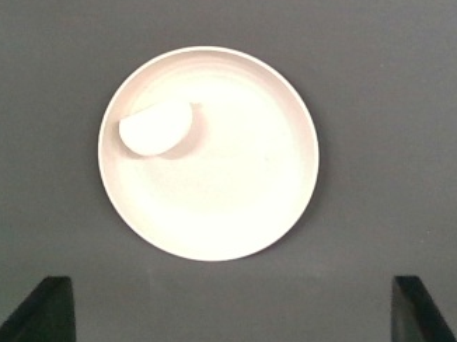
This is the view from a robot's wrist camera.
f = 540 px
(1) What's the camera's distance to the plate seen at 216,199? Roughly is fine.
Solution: 0.51 metres or so.
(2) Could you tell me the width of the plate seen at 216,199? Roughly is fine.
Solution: Looks like 0.20 metres.
